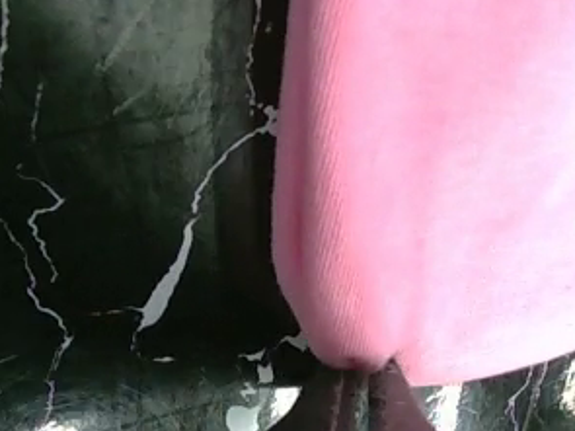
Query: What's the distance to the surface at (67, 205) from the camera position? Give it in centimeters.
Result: Maybe 11.0 centimeters.
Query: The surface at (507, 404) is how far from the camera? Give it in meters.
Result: Somewhere near 0.188 meters.
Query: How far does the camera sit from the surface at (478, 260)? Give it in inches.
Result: About 6.0 inches.
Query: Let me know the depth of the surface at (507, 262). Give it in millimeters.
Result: I'd say 159 millimeters.
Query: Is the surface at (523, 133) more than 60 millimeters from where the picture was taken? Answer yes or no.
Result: Yes
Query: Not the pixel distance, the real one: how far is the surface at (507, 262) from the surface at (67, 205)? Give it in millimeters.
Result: Straight line: 92 millimeters.
